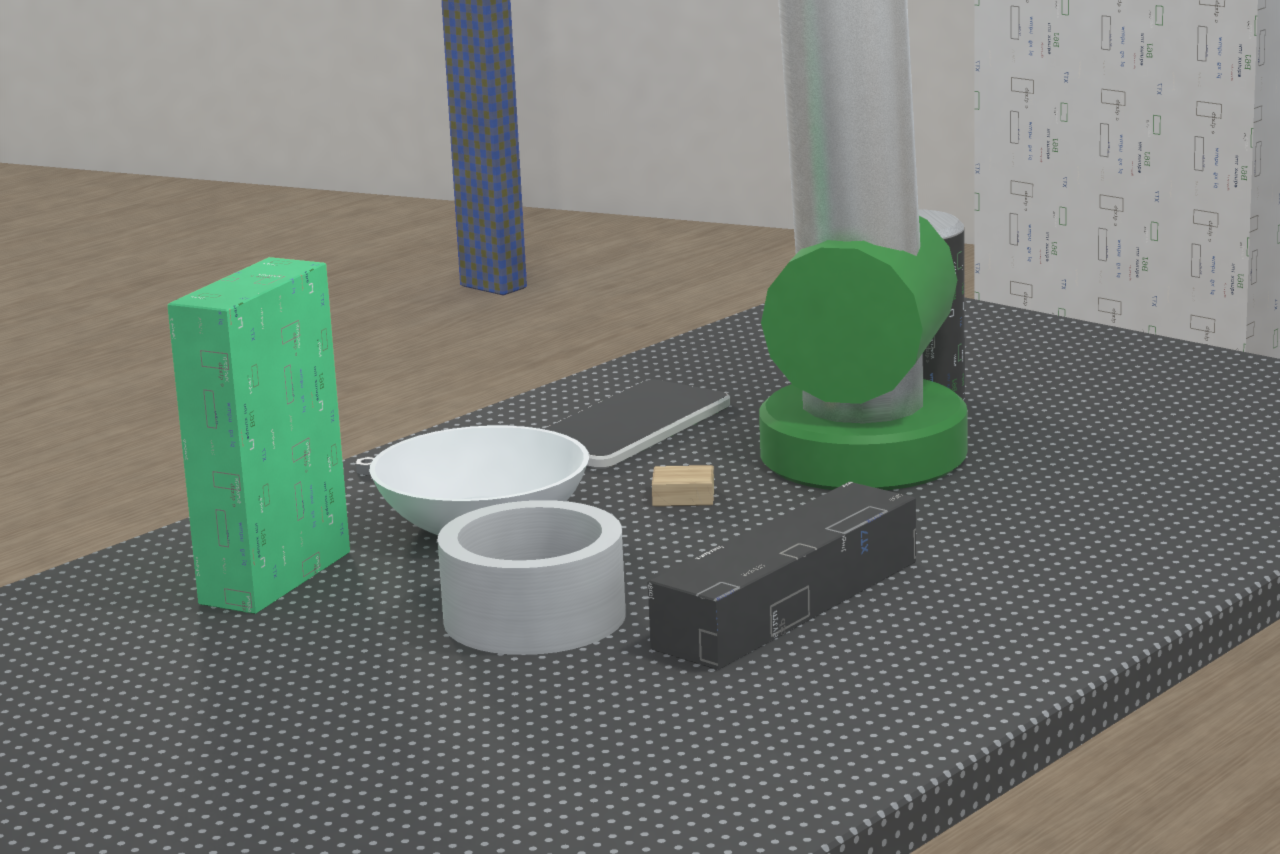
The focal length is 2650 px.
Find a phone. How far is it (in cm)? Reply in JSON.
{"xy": [639, 419], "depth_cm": 167.9}
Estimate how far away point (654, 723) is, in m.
1.279
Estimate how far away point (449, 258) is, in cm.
504.8
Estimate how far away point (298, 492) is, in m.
1.450
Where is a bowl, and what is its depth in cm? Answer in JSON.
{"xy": [476, 471], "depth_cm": 158.1}
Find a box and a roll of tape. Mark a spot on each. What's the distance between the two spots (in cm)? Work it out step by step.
Box: pixel (259, 432), depth ≈ 141.0 cm
Roll of tape: pixel (532, 589), depth ≈ 135.0 cm
Gap in the image plane ≈ 16.8 cm
Depth gap = 141.0 - 135.0 = 6.0 cm
Distance = √(gap in the image plane² + depth gap²) = √(16.8² + 6.0²) = 17.8 cm
